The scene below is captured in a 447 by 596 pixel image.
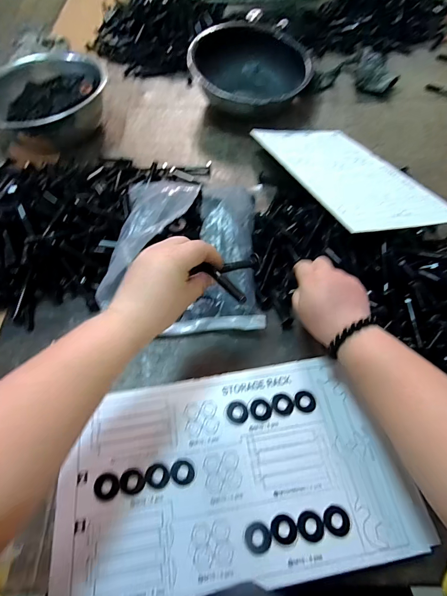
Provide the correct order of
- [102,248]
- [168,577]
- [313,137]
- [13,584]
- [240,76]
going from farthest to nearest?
[240,76], [313,137], [102,248], [13,584], [168,577]

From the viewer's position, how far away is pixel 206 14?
31.98 inches

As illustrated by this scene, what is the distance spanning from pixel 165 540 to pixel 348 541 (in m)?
0.166

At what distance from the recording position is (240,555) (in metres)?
0.287

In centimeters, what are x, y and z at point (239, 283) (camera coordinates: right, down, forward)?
(2.1, -2.0, 43.4)

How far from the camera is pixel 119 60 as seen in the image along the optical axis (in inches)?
31.36

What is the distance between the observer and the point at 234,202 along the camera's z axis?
0.476 m

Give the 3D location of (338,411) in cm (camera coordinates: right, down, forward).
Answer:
(12.5, 12.3, 34.9)

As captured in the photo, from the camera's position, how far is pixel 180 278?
0.908 feet

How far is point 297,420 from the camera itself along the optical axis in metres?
0.345

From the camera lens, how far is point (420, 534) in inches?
11.64

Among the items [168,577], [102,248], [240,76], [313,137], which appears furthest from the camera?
[240,76]

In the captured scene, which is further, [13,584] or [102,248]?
[102,248]

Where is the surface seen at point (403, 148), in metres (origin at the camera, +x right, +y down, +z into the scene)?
(0.359, -0.298, 0.641)

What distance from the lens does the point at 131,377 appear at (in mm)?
414

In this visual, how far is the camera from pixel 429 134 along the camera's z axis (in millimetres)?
648

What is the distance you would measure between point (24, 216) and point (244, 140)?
1.394ft

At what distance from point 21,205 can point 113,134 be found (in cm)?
30.2

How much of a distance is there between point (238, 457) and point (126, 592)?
0.469ft

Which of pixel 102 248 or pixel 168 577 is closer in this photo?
pixel 168 577

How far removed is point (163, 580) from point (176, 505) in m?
0.055

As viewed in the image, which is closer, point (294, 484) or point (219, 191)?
point (294, 484)

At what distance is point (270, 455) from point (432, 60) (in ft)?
3.160
